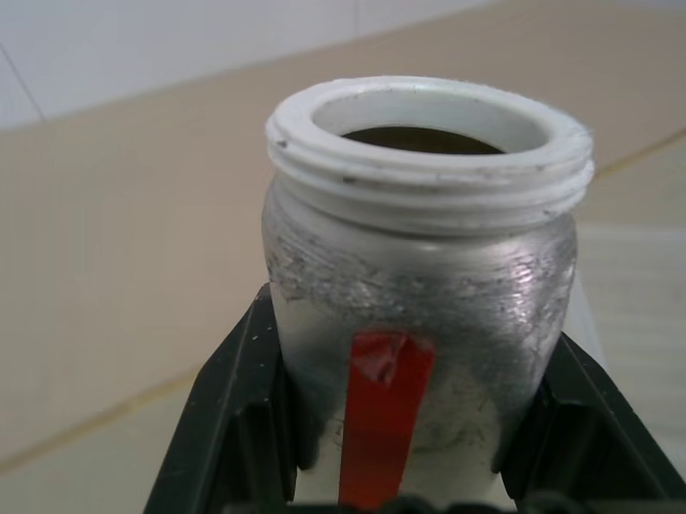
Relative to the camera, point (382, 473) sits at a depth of 64 mm.
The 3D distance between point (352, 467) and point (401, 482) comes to 8 mm.
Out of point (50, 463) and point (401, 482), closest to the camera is point (401, 482).
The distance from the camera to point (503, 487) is 73 mm.
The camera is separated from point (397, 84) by 63 mm.
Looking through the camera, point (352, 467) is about 64 mm away.
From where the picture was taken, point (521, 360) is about 57 mm away.
